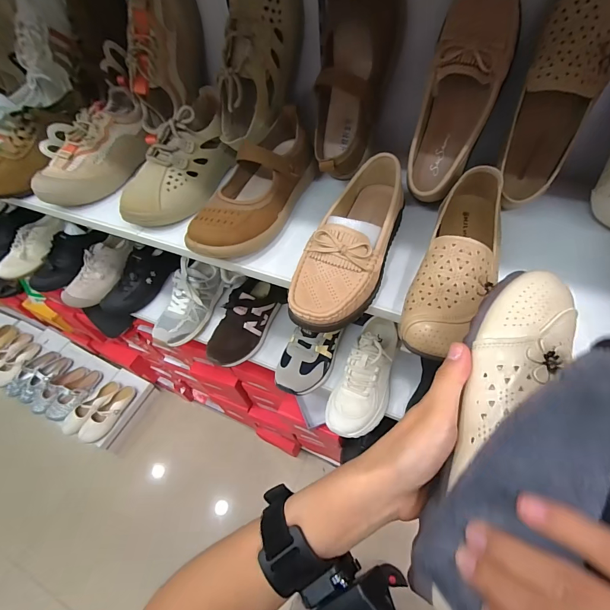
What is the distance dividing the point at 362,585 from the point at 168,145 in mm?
539

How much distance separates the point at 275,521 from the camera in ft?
0.745

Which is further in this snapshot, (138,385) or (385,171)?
(138,385)

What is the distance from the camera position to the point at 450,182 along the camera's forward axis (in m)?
0.395

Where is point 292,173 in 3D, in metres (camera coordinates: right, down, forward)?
(-0.016, -0.176, 0.443)

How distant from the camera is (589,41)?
323mm

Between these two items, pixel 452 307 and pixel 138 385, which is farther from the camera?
pixel 138 385

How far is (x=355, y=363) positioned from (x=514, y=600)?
0.445m

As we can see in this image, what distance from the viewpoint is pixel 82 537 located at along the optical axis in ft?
4.355

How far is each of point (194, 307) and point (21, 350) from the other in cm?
125.6

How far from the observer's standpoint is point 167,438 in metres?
1.497

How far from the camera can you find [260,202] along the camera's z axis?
1.382 feet

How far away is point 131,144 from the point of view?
0.534 meters

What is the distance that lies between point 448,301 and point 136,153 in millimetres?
532

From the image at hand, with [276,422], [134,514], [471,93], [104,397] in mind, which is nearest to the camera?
[471,93]

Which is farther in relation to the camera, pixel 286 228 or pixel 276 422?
pixel 276 422

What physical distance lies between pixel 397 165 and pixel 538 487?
347 mm

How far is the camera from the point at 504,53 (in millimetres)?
351

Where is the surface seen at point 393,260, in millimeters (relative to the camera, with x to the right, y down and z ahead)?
(110, -56, 412)

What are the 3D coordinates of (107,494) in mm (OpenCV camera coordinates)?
(-837, 804, 1404)

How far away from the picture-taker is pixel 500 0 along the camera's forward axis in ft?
1.094

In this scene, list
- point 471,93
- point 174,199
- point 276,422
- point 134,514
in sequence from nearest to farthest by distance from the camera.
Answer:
1. point 471,93
2. point 174,199
3. point 276,422
4. point 134,514

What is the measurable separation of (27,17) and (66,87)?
0.098 m
